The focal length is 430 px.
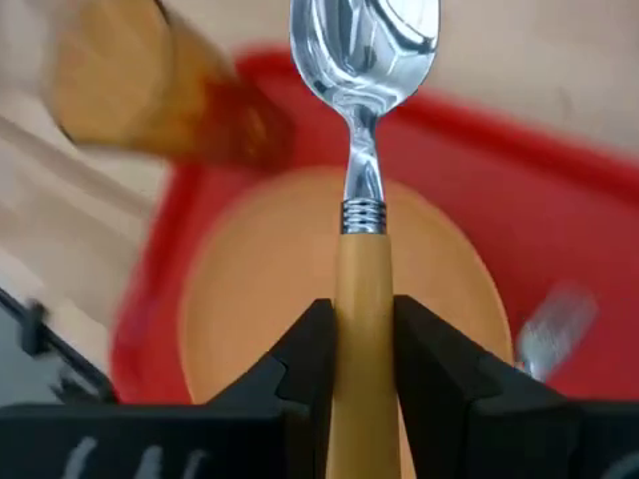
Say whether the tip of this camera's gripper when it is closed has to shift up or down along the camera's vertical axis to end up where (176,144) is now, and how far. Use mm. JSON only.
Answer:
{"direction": "up", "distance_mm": 71}

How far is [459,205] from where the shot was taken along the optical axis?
0.304 metres

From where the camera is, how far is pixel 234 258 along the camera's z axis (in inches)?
13.75

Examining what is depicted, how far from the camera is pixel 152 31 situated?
0.212 m

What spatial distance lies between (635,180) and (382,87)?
218 millimetres

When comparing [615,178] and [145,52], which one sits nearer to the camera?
[145,52]

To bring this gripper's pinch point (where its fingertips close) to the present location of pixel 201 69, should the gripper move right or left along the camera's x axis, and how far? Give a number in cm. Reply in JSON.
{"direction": "left", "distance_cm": 7.2}

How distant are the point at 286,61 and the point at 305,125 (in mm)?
52

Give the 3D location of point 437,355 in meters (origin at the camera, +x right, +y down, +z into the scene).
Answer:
(0.020, 0.020, 0.073)

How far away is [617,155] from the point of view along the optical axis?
273 mm

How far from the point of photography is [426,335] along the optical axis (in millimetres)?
82

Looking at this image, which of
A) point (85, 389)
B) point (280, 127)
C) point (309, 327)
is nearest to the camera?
point (309, 327)

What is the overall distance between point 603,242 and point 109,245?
1.389ft

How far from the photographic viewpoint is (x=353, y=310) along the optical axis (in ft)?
0.318

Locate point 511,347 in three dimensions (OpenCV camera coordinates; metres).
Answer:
(0.119, 0.067, 0.267)

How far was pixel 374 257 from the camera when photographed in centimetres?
10.1

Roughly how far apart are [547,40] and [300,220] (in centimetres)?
21.1

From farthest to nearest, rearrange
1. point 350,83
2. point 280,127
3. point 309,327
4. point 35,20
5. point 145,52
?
point 35,20, point 280,127, point 145,52, point 350,83, point 309,327

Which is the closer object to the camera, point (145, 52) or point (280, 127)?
point (145, 52)

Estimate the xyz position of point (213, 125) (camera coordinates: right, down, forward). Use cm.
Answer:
(-6.1, -6.6, 24.9)

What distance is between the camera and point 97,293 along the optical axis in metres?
0.437

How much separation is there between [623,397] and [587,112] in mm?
180

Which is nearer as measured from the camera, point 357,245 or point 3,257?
point 357,245

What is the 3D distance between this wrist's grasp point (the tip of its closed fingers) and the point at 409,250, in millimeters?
203

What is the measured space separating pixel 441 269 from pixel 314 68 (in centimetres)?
19.9

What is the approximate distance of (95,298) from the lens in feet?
1.439

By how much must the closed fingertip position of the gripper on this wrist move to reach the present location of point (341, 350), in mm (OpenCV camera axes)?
(-5, 5, -14)
